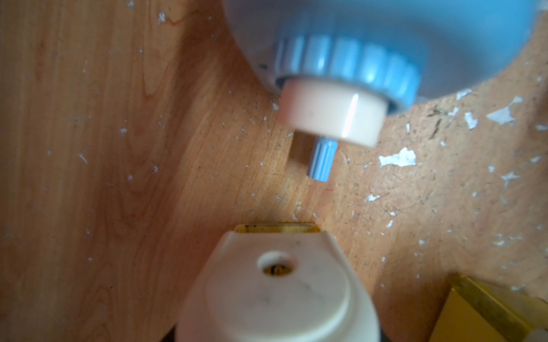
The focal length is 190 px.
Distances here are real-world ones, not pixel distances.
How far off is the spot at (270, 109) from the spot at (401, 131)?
72mm

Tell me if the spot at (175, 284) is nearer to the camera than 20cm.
Yes

